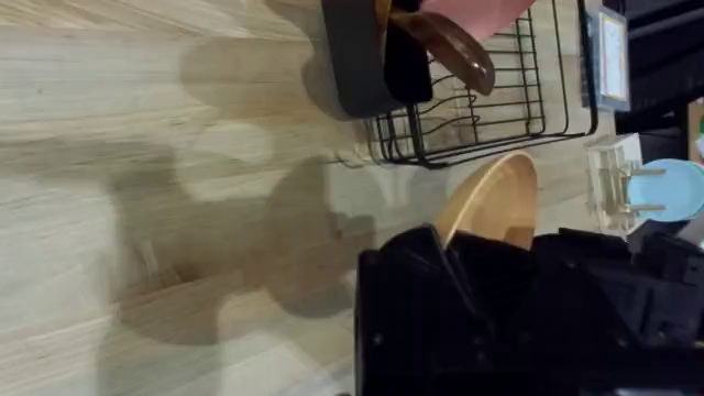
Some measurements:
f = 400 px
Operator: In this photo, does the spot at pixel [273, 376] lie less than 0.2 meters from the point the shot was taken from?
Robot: No.
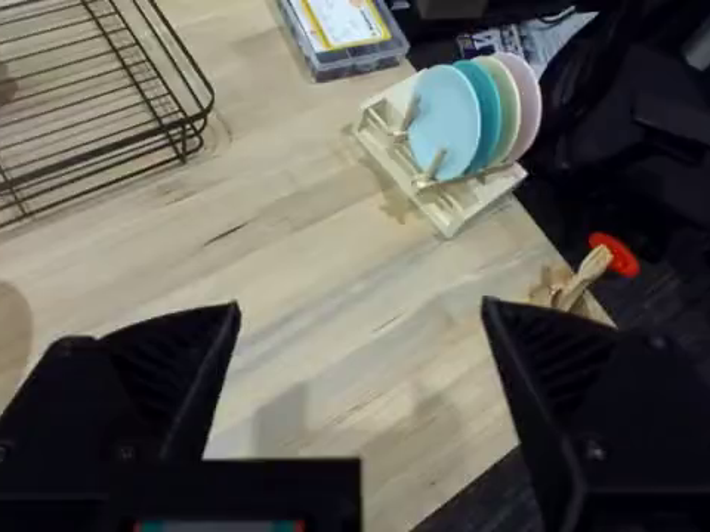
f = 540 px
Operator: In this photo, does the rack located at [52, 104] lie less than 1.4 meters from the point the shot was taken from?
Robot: Yes.
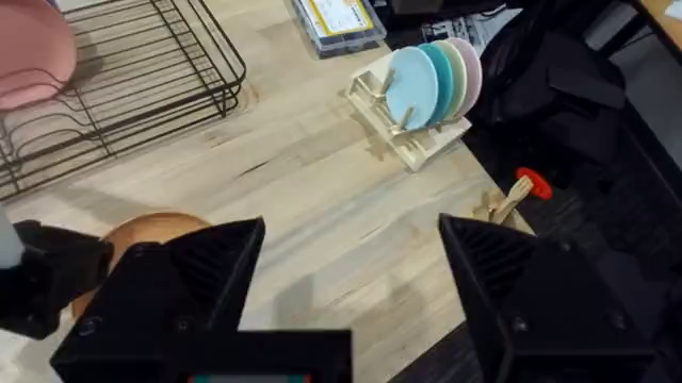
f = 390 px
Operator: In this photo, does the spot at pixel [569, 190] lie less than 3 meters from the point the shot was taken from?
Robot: Yes.
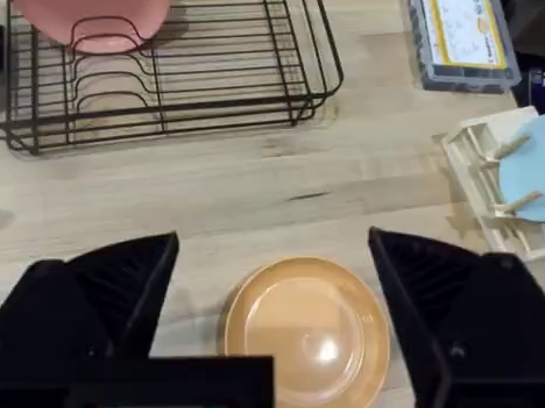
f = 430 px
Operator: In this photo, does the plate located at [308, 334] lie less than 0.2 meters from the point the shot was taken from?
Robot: No.
